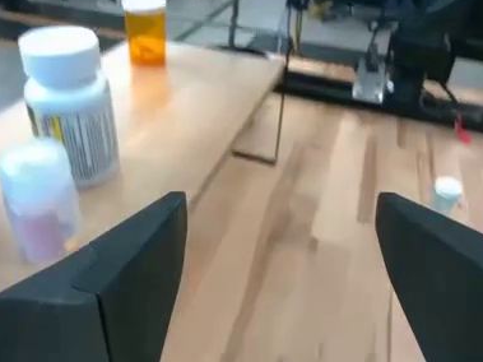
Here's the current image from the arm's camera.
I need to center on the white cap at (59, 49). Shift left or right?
I'm going with left.
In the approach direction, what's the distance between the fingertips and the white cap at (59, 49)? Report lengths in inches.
Approximately 5 in.
